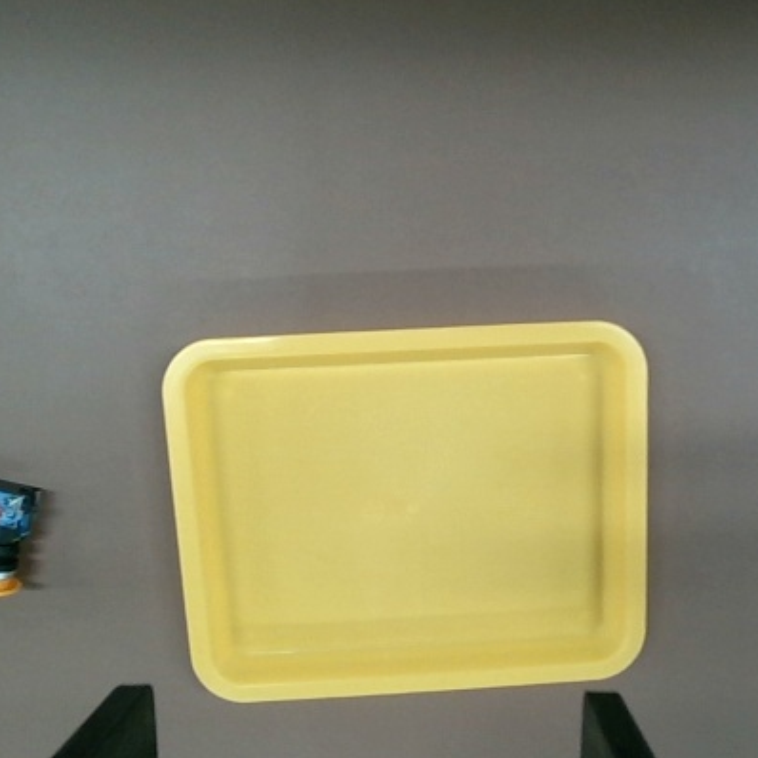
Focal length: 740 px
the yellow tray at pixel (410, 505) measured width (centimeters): 33.3
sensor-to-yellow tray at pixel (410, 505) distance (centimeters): 55.1
